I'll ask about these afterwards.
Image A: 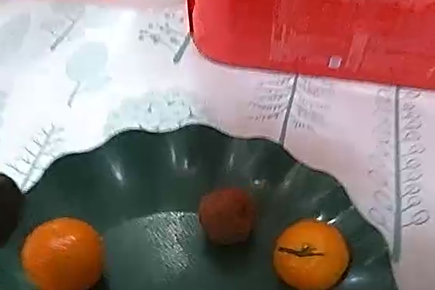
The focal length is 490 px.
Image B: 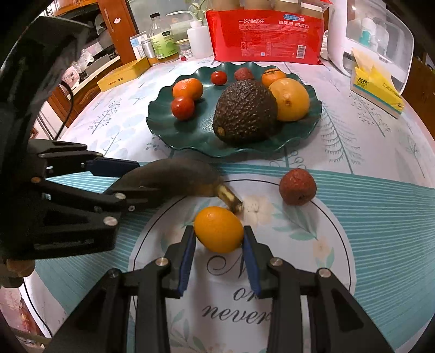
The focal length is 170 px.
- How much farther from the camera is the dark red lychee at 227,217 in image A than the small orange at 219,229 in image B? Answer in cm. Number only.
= 17.1
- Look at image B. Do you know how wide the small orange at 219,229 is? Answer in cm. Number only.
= 3.7
